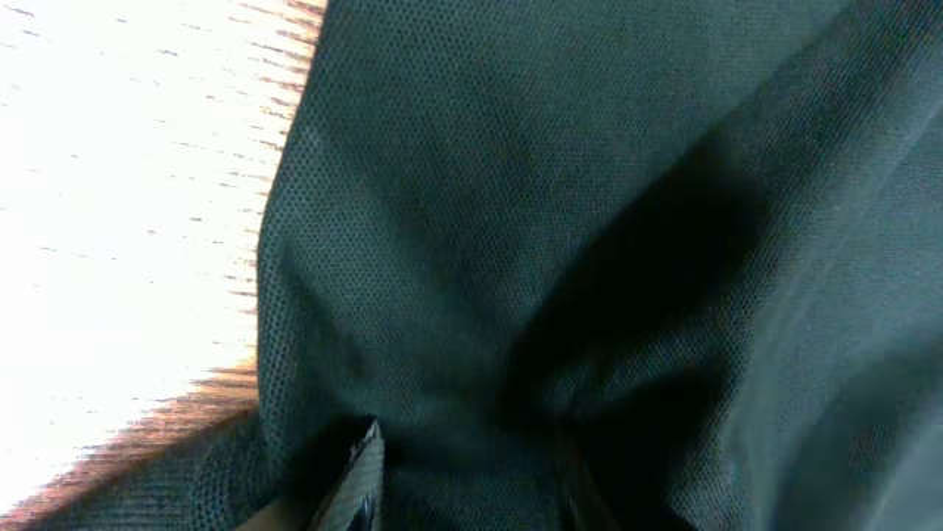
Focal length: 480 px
The fabric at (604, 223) lies roughly 0.050 m from the fingertips.
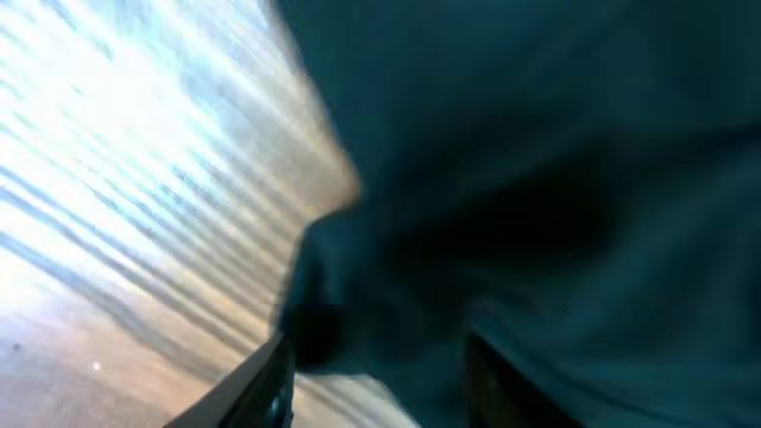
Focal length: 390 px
The fabric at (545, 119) lies roughly 0.080 m from the fingertips.
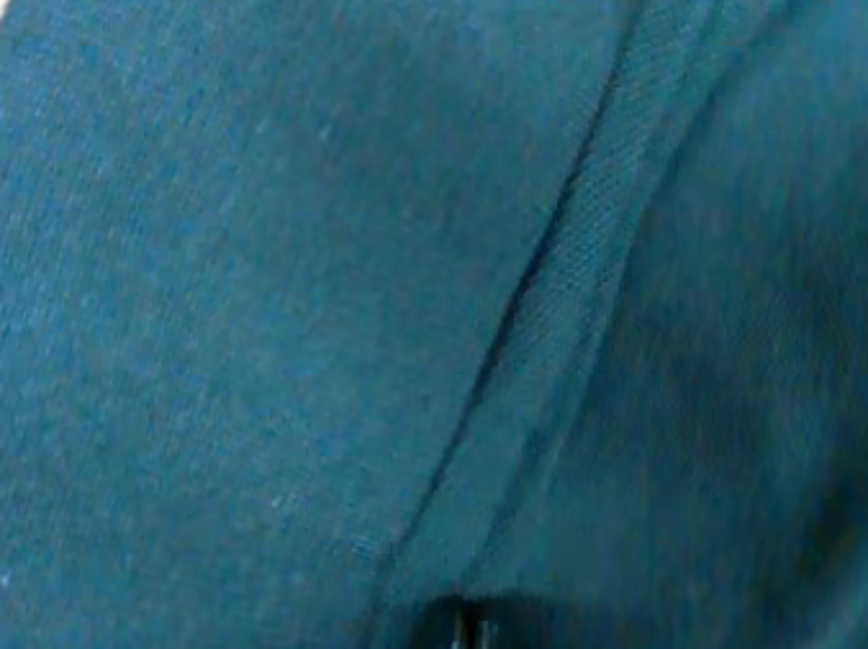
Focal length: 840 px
The fabric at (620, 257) lies roughly 0.053 m from the fingertips.
